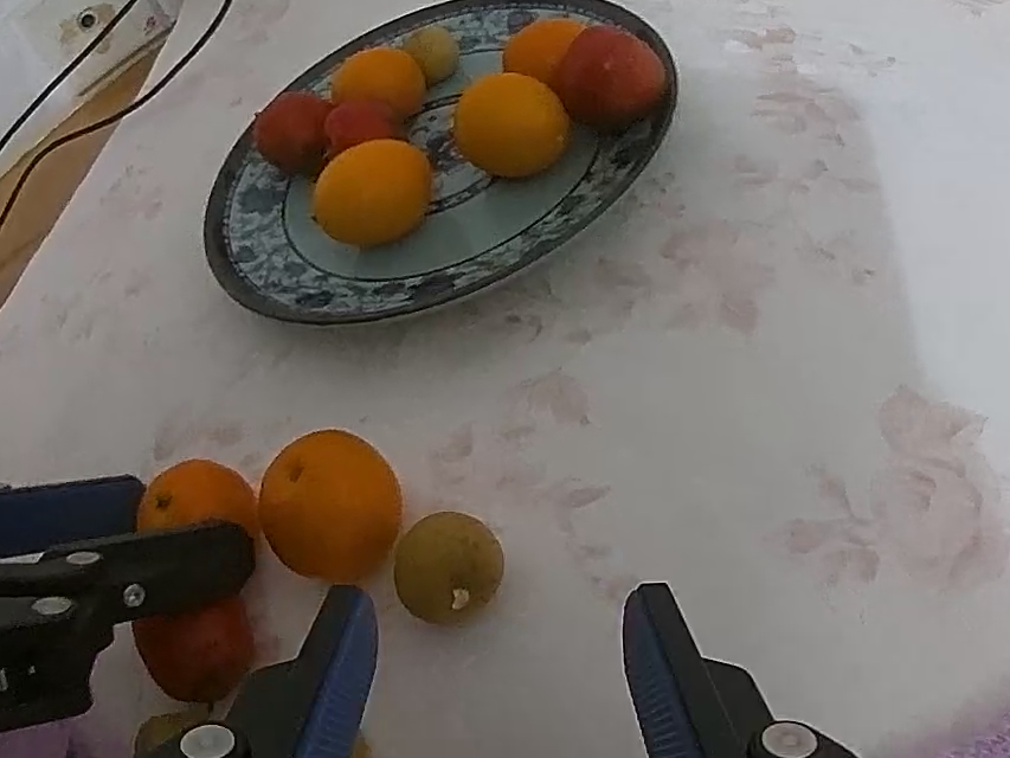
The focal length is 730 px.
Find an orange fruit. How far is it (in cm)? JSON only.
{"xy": [327, 495], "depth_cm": 15.9}
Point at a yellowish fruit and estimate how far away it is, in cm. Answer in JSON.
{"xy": [373, 190], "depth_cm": 21.0}
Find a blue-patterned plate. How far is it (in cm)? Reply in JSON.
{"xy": [486, 227], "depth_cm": 22.0}
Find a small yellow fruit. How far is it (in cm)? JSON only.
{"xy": [432, 45], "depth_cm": 25.9}
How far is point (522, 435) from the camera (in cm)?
18.6
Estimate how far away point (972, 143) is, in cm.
18.7
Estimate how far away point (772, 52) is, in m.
0.233
